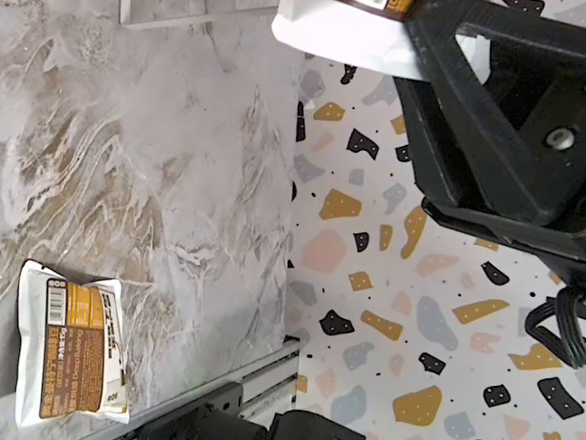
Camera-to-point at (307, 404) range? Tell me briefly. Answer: Depth: 86.5 cm.
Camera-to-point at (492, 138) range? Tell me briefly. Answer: Depth: 22.2 cm.
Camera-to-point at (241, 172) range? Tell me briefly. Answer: Depth: 64.2 cm.
